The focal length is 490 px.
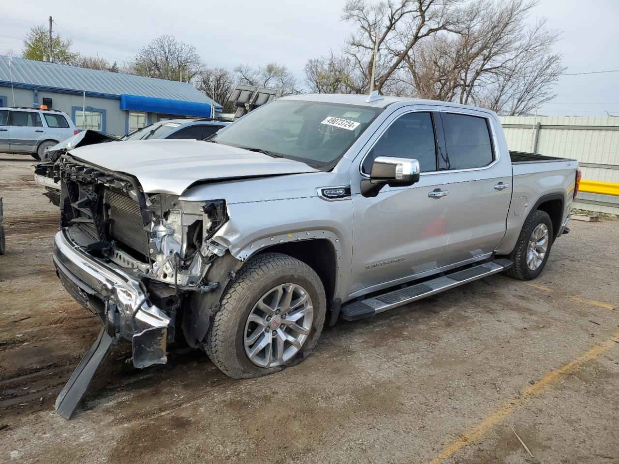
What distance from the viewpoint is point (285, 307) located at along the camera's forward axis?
3.33m

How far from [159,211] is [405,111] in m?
2.24

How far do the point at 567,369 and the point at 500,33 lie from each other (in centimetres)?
3501

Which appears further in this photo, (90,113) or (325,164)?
(90,113)

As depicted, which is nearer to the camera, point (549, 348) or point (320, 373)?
point (320, 373)

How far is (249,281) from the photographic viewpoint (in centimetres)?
306

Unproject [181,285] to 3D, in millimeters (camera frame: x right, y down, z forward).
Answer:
(-765, 318, 2920)

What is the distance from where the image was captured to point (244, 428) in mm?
2852

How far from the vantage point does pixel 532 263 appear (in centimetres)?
608

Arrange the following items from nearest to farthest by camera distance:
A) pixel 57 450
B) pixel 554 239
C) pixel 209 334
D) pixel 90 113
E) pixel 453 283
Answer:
pixel 57 450, pixel 209 334, pixel 453 283, pixel 554 239, pixel 90 113

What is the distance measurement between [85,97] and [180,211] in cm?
2869

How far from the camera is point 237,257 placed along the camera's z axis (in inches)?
115

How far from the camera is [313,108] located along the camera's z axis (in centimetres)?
440

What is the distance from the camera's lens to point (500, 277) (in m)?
6.30

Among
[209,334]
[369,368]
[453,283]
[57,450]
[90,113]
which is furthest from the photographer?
[90,113]

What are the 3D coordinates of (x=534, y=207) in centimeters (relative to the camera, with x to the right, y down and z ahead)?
(260, -28, 567)

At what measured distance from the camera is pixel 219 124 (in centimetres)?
935

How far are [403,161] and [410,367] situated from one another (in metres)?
1.57

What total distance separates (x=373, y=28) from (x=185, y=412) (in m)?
35.8

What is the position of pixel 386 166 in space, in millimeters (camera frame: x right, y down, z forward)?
(534, -453, 3393)

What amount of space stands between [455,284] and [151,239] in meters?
2.88

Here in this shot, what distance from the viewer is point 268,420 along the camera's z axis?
9.64 feet

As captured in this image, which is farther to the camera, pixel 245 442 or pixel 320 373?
pixel 320 373
